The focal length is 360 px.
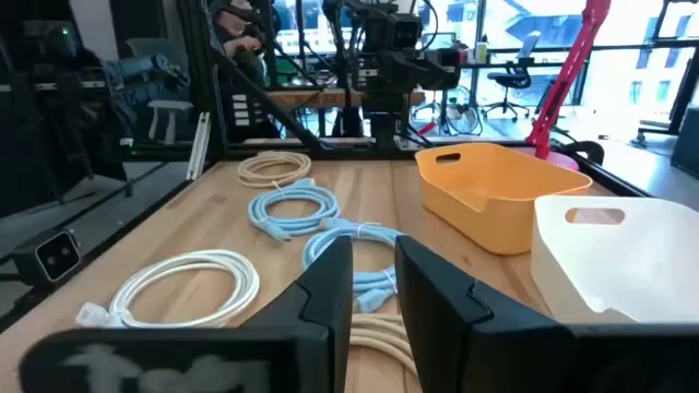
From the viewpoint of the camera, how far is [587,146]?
2.259 feet

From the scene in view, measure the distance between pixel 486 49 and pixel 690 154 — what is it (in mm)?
2257

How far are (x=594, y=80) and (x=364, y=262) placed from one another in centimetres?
500.6

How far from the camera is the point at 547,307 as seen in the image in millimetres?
327

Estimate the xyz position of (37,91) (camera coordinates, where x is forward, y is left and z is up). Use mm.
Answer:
(721, 637, 212)

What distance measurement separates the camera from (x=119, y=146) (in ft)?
2.58

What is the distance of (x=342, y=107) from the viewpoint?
5.781ft

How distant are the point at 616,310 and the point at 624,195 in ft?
1.39

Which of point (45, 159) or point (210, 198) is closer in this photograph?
point (210, 198)

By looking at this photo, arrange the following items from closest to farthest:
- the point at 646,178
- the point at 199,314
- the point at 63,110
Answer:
the point at 199,314
the point at 63,110
the point at 646,178

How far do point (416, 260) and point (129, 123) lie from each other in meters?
0.88

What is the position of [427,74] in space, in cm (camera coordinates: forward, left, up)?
(52.2, -11.7, 17.6)

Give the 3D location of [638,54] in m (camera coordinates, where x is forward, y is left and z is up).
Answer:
(3.768, -3.120, 1.506)

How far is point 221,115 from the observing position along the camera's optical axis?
2.458ft

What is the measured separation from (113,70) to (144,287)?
0.58m

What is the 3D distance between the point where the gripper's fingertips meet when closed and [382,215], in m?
0.41

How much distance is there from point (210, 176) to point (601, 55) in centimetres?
492.3

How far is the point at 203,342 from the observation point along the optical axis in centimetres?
3.5

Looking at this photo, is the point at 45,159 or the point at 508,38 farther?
the point at 508,38

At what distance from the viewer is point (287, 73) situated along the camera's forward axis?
2.15 metres

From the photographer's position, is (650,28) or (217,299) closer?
(217,299)

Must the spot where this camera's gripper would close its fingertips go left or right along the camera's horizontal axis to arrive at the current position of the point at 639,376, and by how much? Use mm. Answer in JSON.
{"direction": "right", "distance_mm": 19}

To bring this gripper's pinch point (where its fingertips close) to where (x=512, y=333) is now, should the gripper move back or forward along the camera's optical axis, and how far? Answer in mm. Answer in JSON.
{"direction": "back", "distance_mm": 58}

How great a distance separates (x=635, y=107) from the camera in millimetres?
3859

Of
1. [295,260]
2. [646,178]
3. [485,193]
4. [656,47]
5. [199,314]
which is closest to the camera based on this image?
[199,314]

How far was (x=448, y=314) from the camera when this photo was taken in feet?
0.23

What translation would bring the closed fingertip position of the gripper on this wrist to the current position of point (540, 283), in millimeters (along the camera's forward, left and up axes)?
(234, -177, -68)
